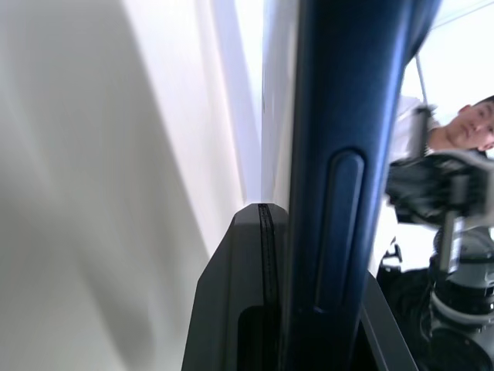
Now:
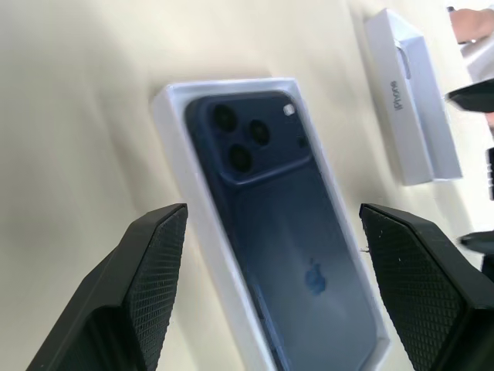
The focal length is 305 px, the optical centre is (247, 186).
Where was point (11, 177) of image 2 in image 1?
[125, 42]
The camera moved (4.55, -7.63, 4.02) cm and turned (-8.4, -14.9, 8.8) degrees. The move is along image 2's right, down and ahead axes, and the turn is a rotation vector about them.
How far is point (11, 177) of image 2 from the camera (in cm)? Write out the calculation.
Match in image 1: (125, 42)
Lens distortion: small
Corrected for the turn = (125, 42) rotated by (8.4, 14.9, -8.8) degrees = (181, 12)
Parallax in x = 181 − 11 = 170 px
Pixels from centre = 181 − 247 = -66 px
Depth = (focal length × move right − pixels from centre × move ahead) ÷ parallax = (305 × 4.55 − (-66) × 4.02) ÷ 170 = (1387.75 − (-265.32)) ÷ 170 = 1653.07 ÷ 170 = 9.7 cm
